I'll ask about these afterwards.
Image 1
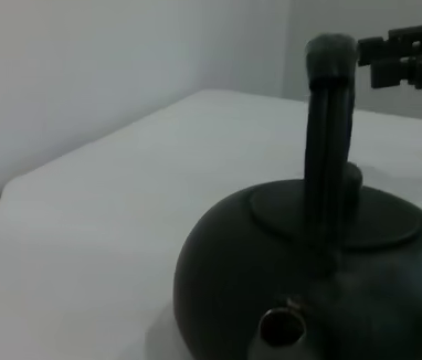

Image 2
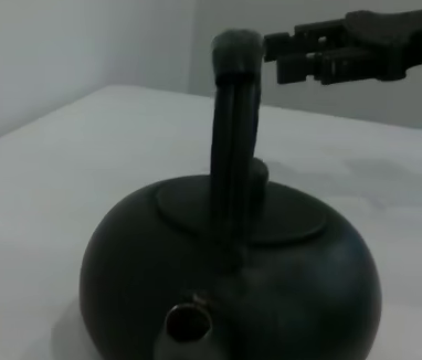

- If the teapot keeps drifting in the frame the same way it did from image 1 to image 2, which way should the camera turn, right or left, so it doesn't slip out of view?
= left
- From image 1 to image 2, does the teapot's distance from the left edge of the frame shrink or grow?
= shrink
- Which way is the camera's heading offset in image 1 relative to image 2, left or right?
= left
